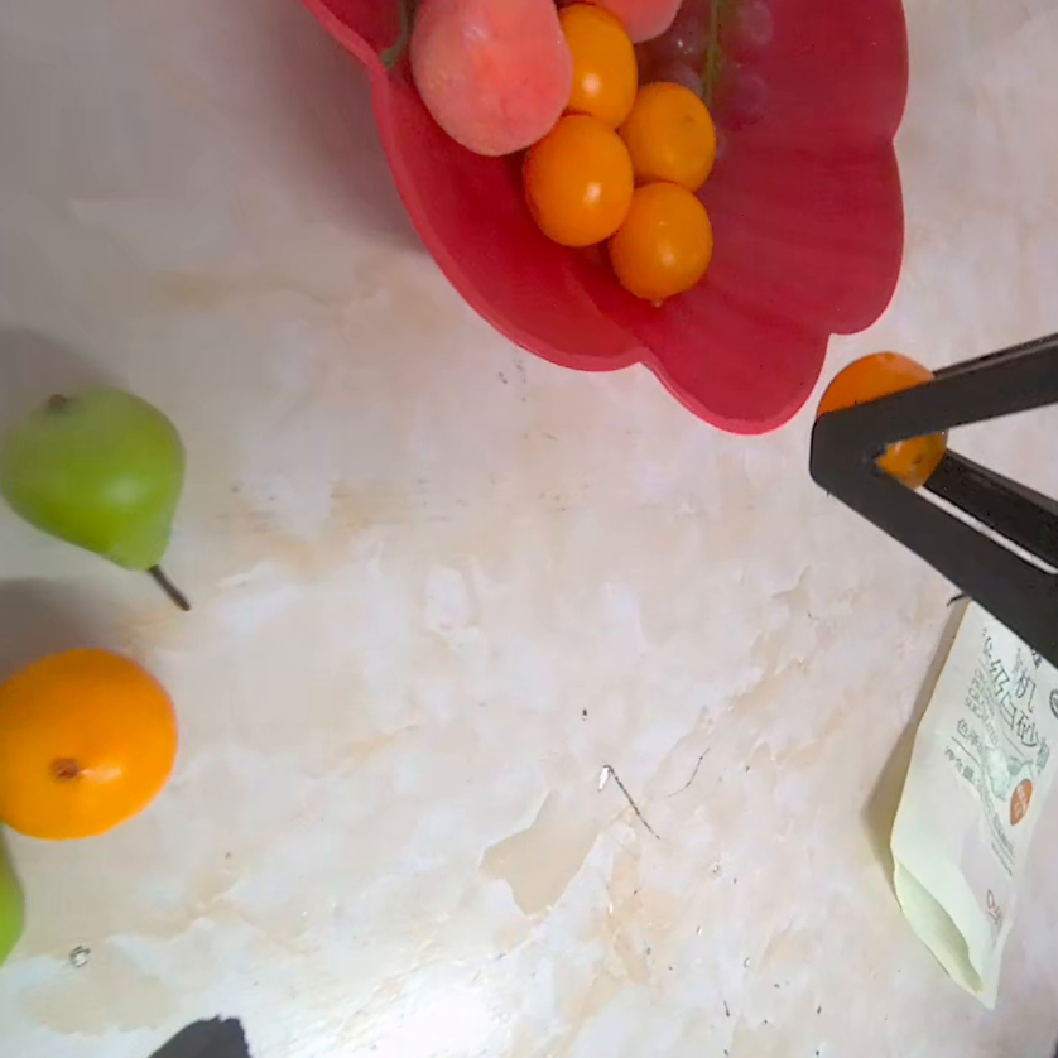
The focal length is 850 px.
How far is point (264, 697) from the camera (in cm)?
20.1
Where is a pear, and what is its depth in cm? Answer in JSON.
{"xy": [90, 467], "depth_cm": 15.5}
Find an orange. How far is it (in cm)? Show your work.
Pixel: (72, 745)
Endpoints: (24, 670), (124, 820)
Size in the image = √((124 − 24)² + (820 − 670)²) = 180 px
Real size ≈ 3.1 cm
Distance from the camera = focal length × real size / size in the image = 850 × 3.1 / 180 = 14.6 cm
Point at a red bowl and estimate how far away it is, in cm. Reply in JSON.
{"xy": [804, 188], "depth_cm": 30.7}
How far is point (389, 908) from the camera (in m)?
0.221
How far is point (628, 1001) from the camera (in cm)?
27.7
